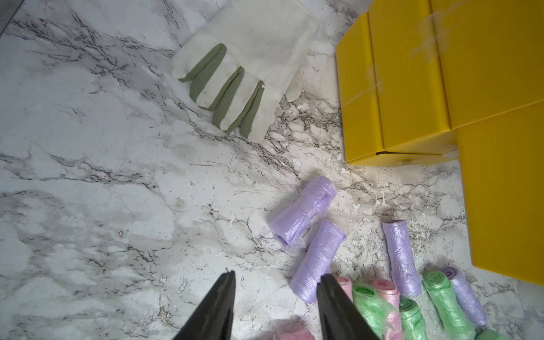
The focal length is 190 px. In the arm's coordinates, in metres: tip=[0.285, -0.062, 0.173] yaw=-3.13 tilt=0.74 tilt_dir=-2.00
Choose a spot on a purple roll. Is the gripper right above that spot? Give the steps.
Purple roll: at (314, 266)
Going straight down, the gripper lands at: (229, 240)
Gap right in the picture ≈ 0.103 m
Gap up in the picture ≈ -0.030 m
Picture right, in the arm's axes = (cos(yaw), sin(yaw)) = (cos(-3.13), sin(-3.13)) = (-1.000, -0.012)
Picture up, in the arm's axes = (-sin(yaw), cos(yaw)) = (0.012, -1.000)
Move = gap right × picture right + gap up × picture up = 0.103 × (-1.000, -0.012) + (-0.030) × (0.012, -1.000) = (-0.103, 0.029) m
New position = tip + move = (0.285, -0.062) + (-0.103, 0.029) = (0.182, -0.033) m
Length of the move = √((-0.103)² + 0.029²) = 0.107 m
Lined up (within 0.02 m)? 0.107 ≥ 0.02, so no
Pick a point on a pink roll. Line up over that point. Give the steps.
Pink roll: at (386, 288)
Going straight down, the gripper lands at: (229, 240)
Gap right in the picture ≈ 0.222 m
Gap up in the picture ≈ -0.071 m
Picture right, in the arm's axes = (cos(yaw), sin(yaw)) = (cos(-3.13), sin(-3.13)) = (-1.000, -0.012)
Picture up, in the arm's axes = (-sin(yaw), cos(yaw)) = (0.012, -1.000)
Move = gap right × picture right + gap up × picture up = 0.222 × (-1.000, -0.012) + (-0.071) × (0.012, -1.000) = (-0.223, 0.068) m
New position = tip + move = (0.285, -0.062) + (-0.223, 0.068) = (0.062, 0.006) m
Length of the move = √((-0.223)² + 0.068²) = 0.233 m
Lined up to begin with (within 0.02 m)? 0.233 ≥ 0.02, so no
